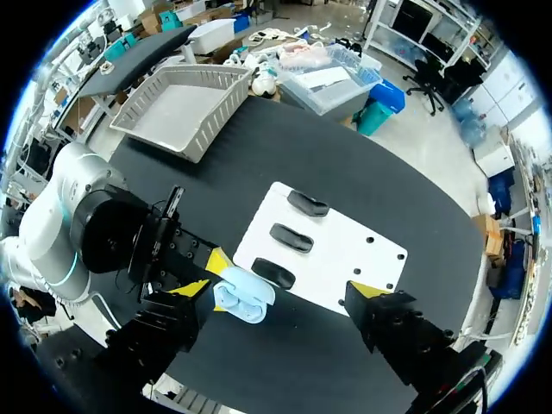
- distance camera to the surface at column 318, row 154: 34.0 centimetres
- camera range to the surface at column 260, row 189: 32.5 centimetres
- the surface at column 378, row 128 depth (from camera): 124.7 centimetres
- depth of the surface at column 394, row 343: 4.4 centimetres
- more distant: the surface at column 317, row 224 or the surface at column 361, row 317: The surface at column 317, row 224
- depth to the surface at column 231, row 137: 34.8 centimetres
